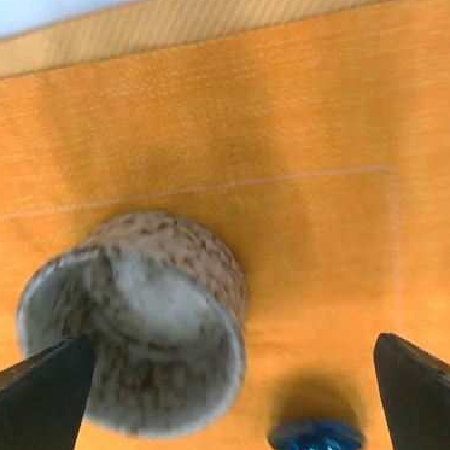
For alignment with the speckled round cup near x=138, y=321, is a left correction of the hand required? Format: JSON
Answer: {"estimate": true}
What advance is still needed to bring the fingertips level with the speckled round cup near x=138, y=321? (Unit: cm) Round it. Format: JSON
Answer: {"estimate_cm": 2}
